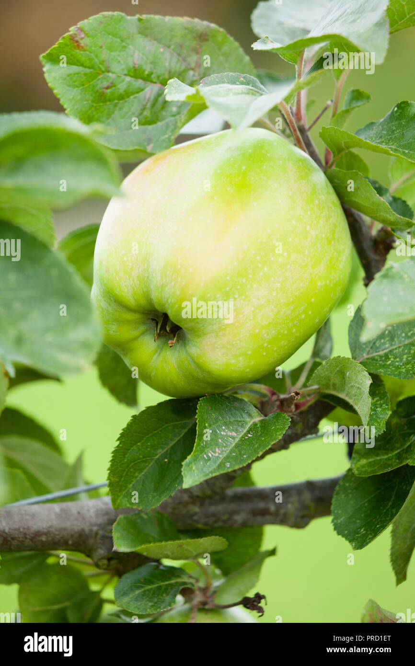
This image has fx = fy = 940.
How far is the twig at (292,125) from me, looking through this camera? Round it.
From the viewpoint of this photo, the twig at (292,125) is 29 centimeters away.
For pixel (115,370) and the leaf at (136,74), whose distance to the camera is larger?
Of pixel (115,370) and the leaf at (136,74), the camera is farther from pixel (115,370).
